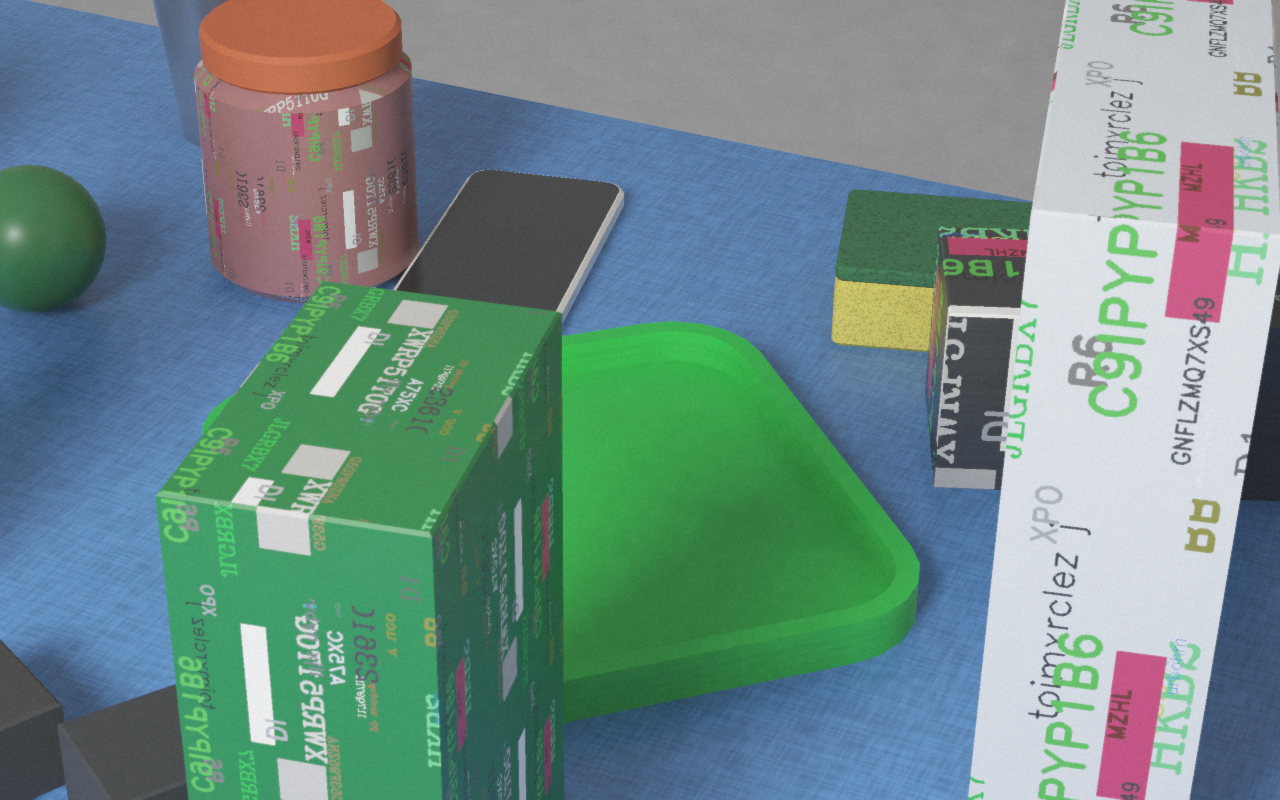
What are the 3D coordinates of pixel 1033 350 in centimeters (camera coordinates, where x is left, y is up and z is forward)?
(-9.0, 1.1, 54.3)

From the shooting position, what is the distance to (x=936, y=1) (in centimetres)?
313.8

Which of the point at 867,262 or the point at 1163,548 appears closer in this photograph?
the point at 1163,548

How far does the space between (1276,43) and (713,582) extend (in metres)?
2.449

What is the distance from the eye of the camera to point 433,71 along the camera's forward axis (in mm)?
2916

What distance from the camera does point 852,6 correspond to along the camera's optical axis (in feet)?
10.234

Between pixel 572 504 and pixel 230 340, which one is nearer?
pixel 572 504

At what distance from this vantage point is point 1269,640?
74.8 cm

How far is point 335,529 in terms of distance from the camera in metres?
0.494

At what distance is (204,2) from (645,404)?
0.292 meters

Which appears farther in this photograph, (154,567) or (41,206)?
(41,206)

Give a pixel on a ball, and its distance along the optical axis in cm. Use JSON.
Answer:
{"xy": [47, 239], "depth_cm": 88.8}

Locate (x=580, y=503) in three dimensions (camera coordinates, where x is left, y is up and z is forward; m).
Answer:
(0.020, -0.035, 0.805)

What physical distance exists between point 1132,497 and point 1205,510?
0.67 inches

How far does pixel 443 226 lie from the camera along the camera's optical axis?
38.26 inches

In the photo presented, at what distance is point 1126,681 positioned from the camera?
22.95 inches

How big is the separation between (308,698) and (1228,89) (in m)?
0.268

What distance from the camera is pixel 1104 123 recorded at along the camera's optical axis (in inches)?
22.29
